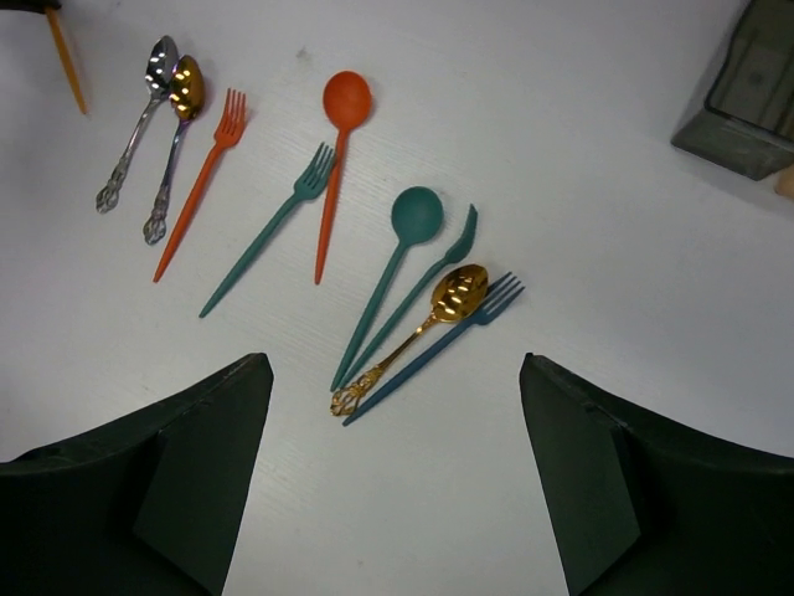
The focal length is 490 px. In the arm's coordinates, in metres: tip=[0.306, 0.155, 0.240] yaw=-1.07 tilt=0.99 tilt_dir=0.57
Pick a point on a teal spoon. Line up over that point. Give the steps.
Teal spoon: at (391, 266)
Spot straight below the gripper: (429, 361)
Error right in the picture ≈ -0.030 m
Error up in the picture ≈ 0.075 m
Picture right, in the arm's axes = (cos(yaw), sin(yaw)) = (cos(-1.07), sin(-1.07)) = (0.480, -0.877)
Picture up, in the arm's axes = (-sin(yaw), cos(yaw)) = (0.877, 0.480)
Move = error right × picture right + error up × picture up = -0.030 × (0.480, -0.877) + 0.075 × (0.877, 0.480) = (0.051, 0.062) m
Goal = tip + move = (0.306, 0.155) + (0.051, 0.062) = (0.357, 0.217) m
Distance to move = √(0.051² + 0.062²) = 0.080 m
Lined up before moving (within 0.02 m)? 0.080 ≥ 0.02, so no
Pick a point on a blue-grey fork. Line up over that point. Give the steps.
Blue-grey fork: at (453, 337)
Spot straight below the gripper: (429, 361)
Error right in the picture ≈ 0.018 m
Error up in the picture ≈ 0.019 m
Picture right, in the arm's axes = (cos(yaw), sin(yaw)) = (cos(-1.07), sin(-1.07)) = (0.480, -0.877)
Picture up, in the arm's axes = (-sin(yaw), cos(yaw)) = (0.877, 0.480)
Move = error right × picture right + error up × picture up = 0.018 × (0.480, -0.877) + 0.019 × (0.877, 0.480) = (0.025, -0.007) m
Goal = tip + move = (0.306, 0.155) + (0.025, -0.007) = (0.331, 0.148) m
Distance to move = √(0.025² + (-0.007)²) = 0.026 m
Lined up before moving (within 0.02 m)? 0.026 ≥ 0.02, so no
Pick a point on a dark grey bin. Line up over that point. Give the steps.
Dark grey bin: at (744, 87)
Spot straight below the gripper: (429, 361)
Error right in the picture ≈ 0.247 m
Error up in the picture ≈ 0.209 m
Picture right, in the arm's axes = (cos(yaw), sin(yaw)) = (cos(-1.07), sin(-1.07)) = (0.480, -0.877)
Picture up, in the arm's axes = (-sin(yaw), cos(yaw)) = (0.877, 0.480)
Move = error right × picture right + error up × picture up = 0.247 × (0.480, -0.877) + 0.209 × (0.877, 0.480) = (0.302, -0.116) m
Goal = tip + move = (0.306, 0.155) + (0.302, -0.116) = (0.608, 0.039) m
Distance to move = √(0.302² + (-0.116)²) = 0.324 m
Lined up before moving (within 0.02 m)? 0.324 ≥ 0.02, so no
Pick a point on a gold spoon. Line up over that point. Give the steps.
Gold spoon: at (428, 323)
Spot straight below the gripper: (429, 361)
Error right in the picture ≈ -0.001 m
Error up in the picture ≈ 0.029 m
Picture right, in the arm's axes = (cos(yaw), sin(yaw)) = (cos(-1.07), sin(-1.07)) = (0.480, -0.877)
Picture up, in the arm's axes = (-sin(yaw), cos(yaw)) = (0.877, 0.480)
Move = error right × picture right + error up × picture up = -0.001 × (0.480, -0.877) + 0.029 × (0.877, 0.480) = (0.025, 0.015) m
Goal = tip + move = (0.306, 0.155) + (0.025, 0.015) = (0.331, 0.170) m
Distance to move = √(0.025² + 0.015²) = 0.029 m
Lined up before moving (within 0.02 m)? 0.029 ≥ 0.02, so no
